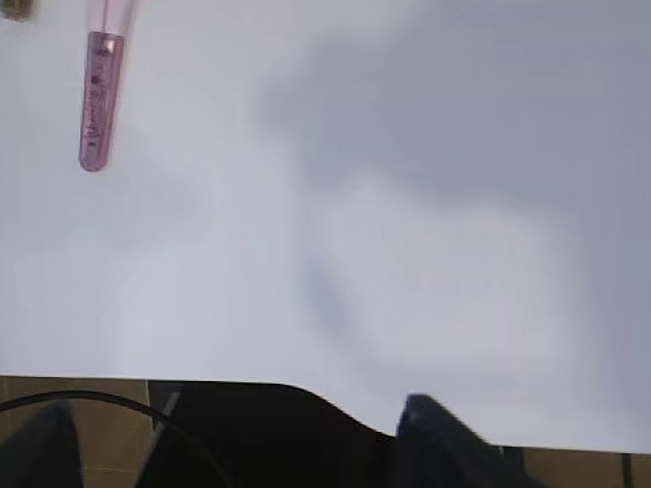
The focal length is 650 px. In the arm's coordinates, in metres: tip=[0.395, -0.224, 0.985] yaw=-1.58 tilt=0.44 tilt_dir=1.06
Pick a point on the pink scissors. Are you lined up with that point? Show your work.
Pink scissors: pixel (104, 102)
Where the gripper would land: (387, 249)
Offset right in the image: about -0.144 m
Offset up in the image: about 0.067 m
Image right, in the arm's axes = (cos(yaw), sin(yaw)) = (cos(-1.58), sin(-1.58)) = (-0.009, -1.000)
Image up, in the arm's axes = (-sin(yaw), cos(yaw)) = (1.000, -0.009)
Move = offset right * image right + offset up * image up = -0.144 * (-0.009, -1.000) + 0.067 * (1.000, -0.009) = (0.068, 0.143) m
New position = tip + move = (0.395, -0.224) + (0.068, 0.143) = (0.463, -0.081) m
Length of the move = sqrt(0.068^2 + 0.143^2) = 0.158 m
Lined up (within 0.02 m)? 0.158 >= 0.02, so no
